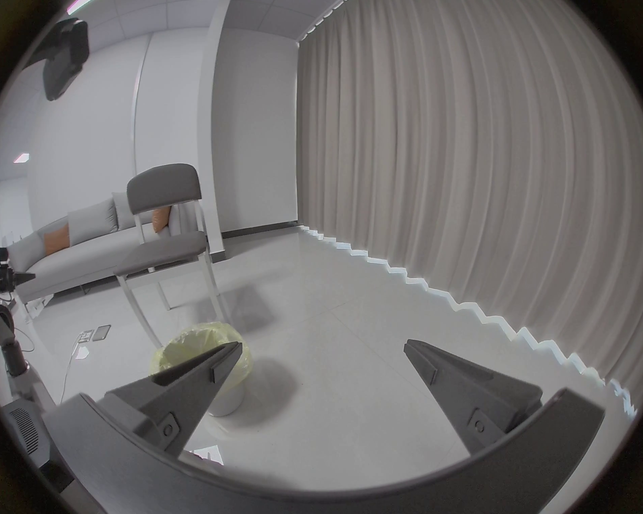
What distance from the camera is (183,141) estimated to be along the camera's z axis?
55.30 inches

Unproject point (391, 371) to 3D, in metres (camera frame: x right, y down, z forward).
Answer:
(0.272, 0.445, 0.579)

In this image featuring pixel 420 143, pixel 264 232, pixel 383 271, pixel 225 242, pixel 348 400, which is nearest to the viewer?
pixel 348 400

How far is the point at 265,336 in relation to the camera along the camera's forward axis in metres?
0.748

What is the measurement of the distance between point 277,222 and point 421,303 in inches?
81.44

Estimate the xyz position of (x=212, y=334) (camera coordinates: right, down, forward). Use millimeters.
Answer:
(-349, 246, 476)

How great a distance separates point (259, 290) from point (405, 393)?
3.163ft

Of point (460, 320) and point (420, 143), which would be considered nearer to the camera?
point (460, 320)

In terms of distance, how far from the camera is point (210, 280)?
0.633 metres

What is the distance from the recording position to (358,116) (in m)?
1.206

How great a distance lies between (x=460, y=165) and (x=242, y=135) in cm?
223.9

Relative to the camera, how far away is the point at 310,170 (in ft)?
6.615

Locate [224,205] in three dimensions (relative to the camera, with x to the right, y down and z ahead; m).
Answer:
(-1.202, -0.632, 1.960)

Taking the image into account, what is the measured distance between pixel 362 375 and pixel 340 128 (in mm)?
1855

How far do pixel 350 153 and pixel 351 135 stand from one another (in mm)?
179

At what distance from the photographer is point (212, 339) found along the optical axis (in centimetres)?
48.3

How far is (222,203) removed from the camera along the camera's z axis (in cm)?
193.7

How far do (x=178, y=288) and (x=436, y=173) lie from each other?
1907 mm

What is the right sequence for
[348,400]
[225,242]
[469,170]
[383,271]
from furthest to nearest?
[225,242]
[383,271]
[469,170]
[348,400]

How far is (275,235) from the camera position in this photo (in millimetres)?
2222

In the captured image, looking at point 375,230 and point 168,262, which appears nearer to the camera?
point 168,262

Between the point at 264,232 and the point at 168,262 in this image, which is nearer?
the point at 168,262

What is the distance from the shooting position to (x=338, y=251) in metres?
1.729
